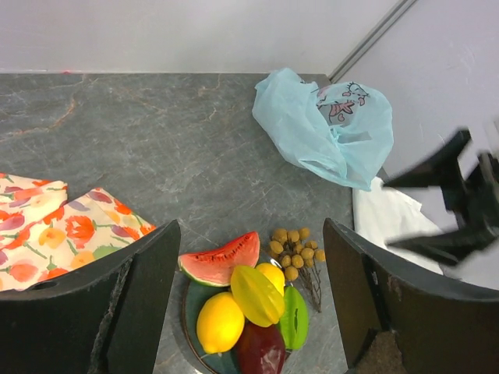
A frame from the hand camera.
Q: What's the camera depth reading for the plastic bag located at column 351, row 130?
A: 28.9 inches
Q: For a 5 inches opening, is the lemon located at column 221, row 319 narrow enough?
A: Yes
Q: At what distance from the camera does the floral cloth located at column 51, row 237 appear?
A: 15.8 inches
Q: What distance separates the lemon located at column 221, row 319 from the camera?
A: 16.8 inches
